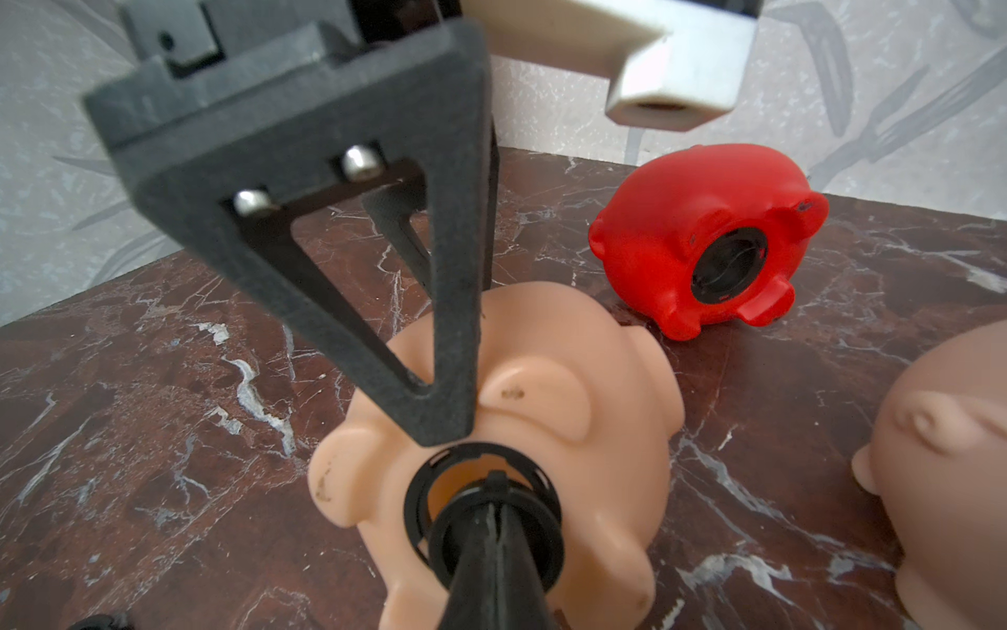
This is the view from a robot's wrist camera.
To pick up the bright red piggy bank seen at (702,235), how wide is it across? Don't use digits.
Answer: eleven centimetres
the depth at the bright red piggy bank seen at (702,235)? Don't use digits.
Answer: eighteen centimetres
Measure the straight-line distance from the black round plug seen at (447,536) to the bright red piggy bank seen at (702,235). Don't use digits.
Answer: seventeen centimetres
